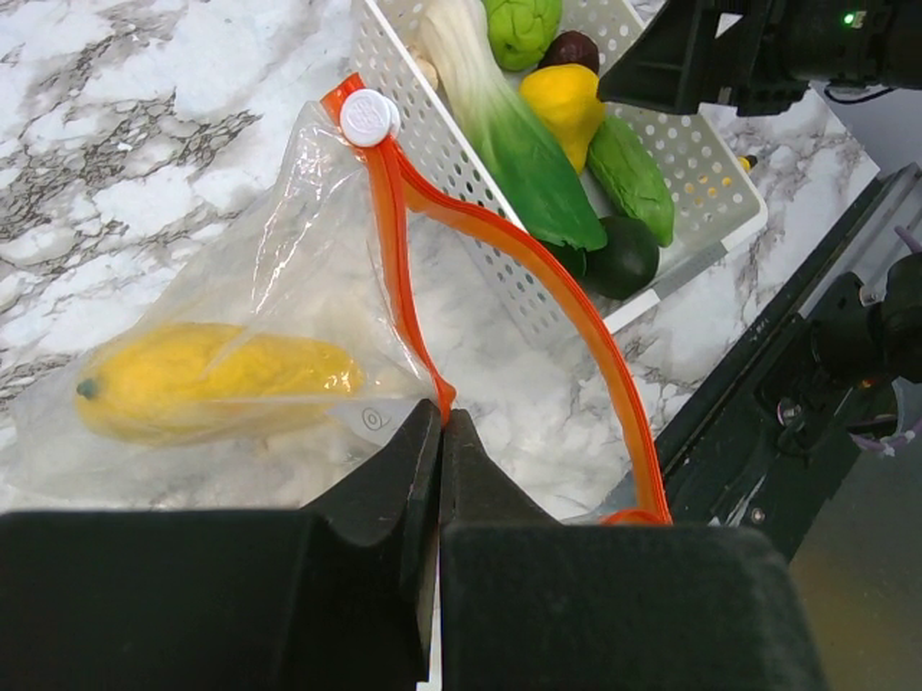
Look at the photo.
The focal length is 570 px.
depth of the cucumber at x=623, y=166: 43cm
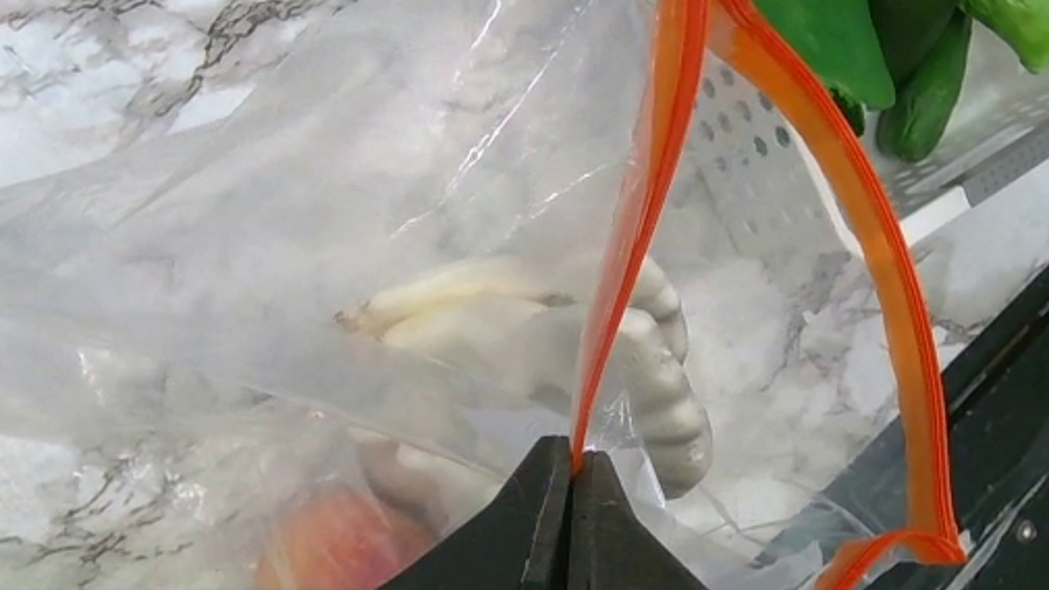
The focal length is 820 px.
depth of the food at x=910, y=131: 38cm
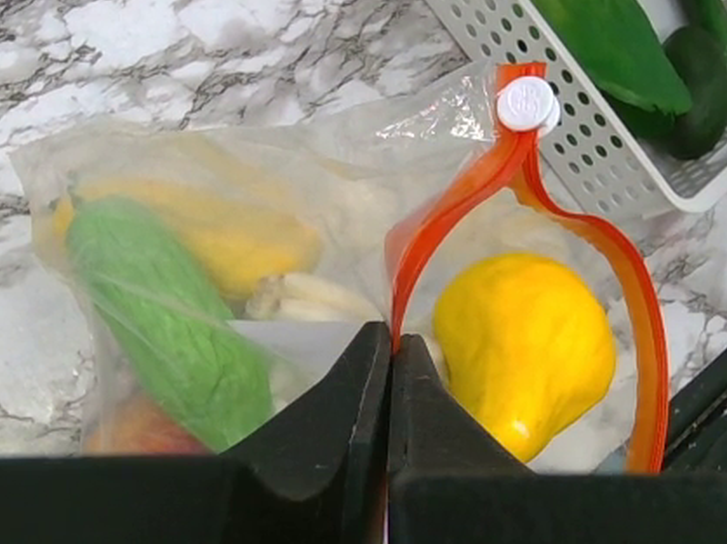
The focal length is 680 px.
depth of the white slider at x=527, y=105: 17cm
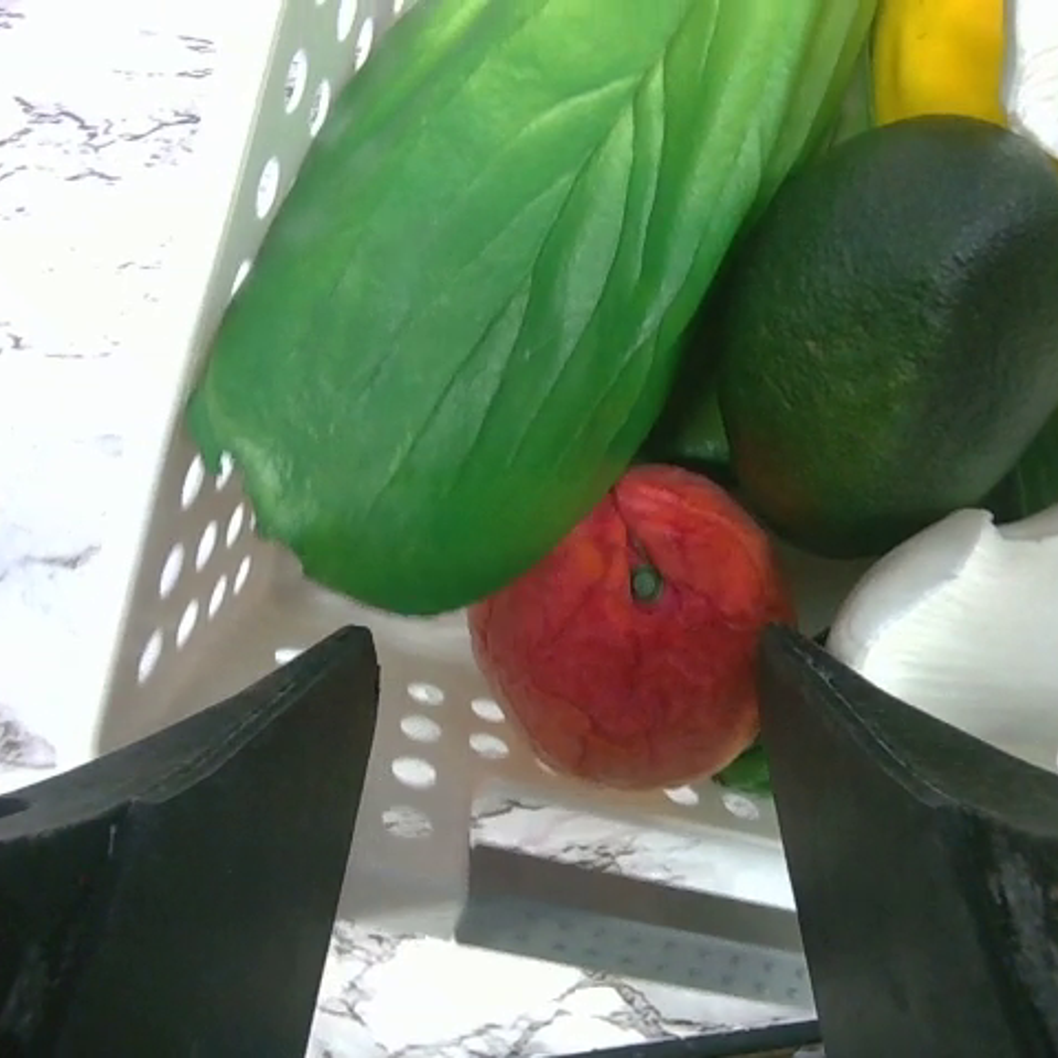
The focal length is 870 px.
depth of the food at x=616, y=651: 14cm
